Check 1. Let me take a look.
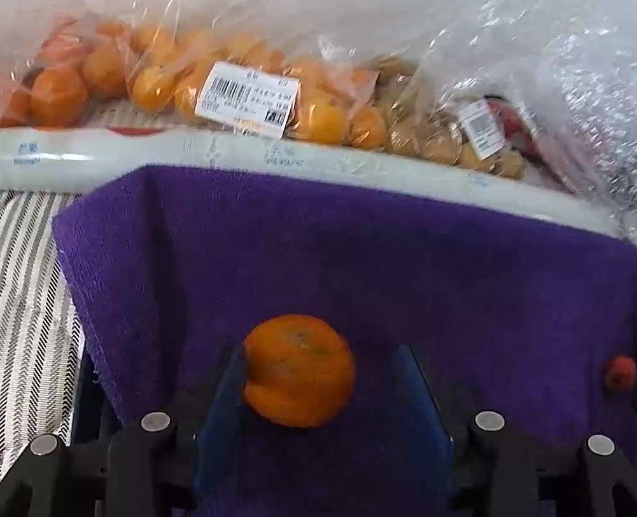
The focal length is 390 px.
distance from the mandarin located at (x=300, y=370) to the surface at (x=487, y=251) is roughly 12.8 cm
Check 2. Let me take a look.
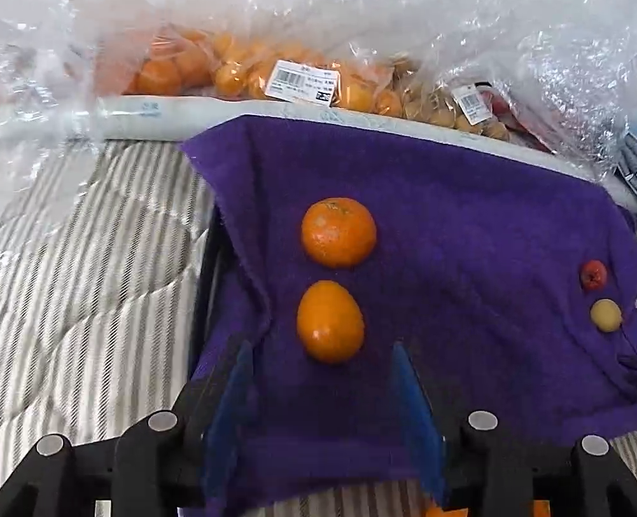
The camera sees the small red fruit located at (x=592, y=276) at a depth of 24.1 cm.
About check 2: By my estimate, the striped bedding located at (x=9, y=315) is 17.2 cm from the camera.
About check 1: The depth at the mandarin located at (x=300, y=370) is 12.4 cm.
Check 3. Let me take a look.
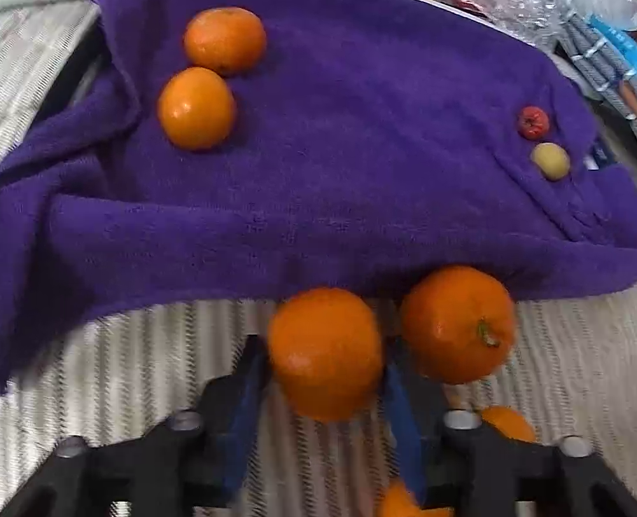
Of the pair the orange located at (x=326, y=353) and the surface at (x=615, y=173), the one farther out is the surface at (x=615, y=173).
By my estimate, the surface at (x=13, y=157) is 9.1 cm from the camera.
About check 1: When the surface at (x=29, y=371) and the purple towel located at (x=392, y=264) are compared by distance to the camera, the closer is the surface at (x=29, y=371).
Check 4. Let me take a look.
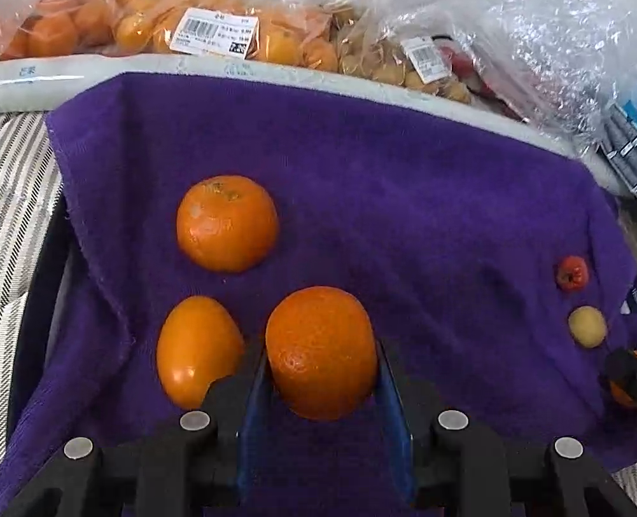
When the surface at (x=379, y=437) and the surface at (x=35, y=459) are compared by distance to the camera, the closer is the surface at (x=35, y=459).
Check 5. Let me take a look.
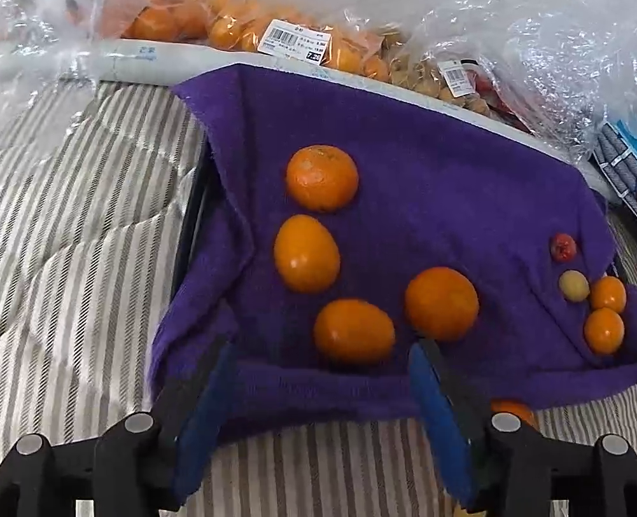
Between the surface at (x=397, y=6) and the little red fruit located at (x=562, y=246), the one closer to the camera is the little red fruit located at (x=562, y=246).
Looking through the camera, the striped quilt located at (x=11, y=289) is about 15.6 cm away.
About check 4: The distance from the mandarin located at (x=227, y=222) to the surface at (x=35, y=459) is 10.7 cm.
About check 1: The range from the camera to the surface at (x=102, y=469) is 6.4 cm.
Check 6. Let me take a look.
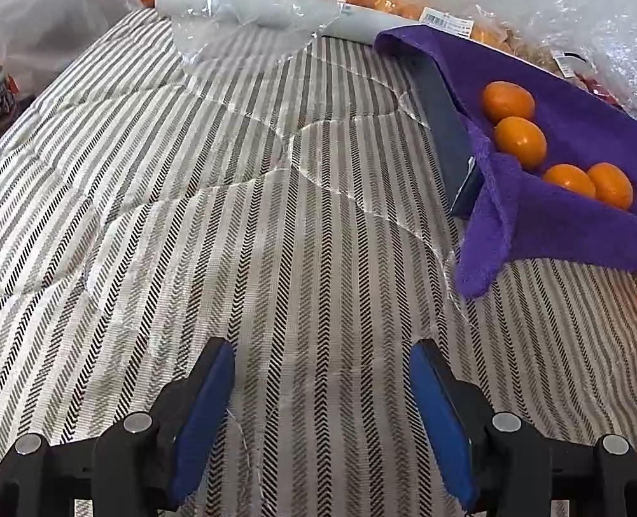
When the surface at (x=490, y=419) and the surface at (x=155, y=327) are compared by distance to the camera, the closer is the surface at (x=490, y=419).
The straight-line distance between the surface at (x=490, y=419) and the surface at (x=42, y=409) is 12.9 cm.
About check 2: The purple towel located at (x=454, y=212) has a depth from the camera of 26.8 cm.
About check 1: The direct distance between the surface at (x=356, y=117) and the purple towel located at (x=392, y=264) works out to 9.5 cm.
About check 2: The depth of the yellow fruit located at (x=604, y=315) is 21.9 cm.
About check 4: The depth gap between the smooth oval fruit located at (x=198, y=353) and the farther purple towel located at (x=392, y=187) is 9.5 cm.
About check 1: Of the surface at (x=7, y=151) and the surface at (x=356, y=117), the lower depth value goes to the surface at (x=7, y=151).
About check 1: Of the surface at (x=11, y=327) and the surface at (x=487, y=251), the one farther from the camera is the surface at (x=487, y=251).
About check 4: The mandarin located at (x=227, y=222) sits 14.4 cm from the camera.
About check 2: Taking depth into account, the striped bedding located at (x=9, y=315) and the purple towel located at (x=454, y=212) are 29.8 cm apart.
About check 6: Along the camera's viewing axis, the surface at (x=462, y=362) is 13.9 cm out.
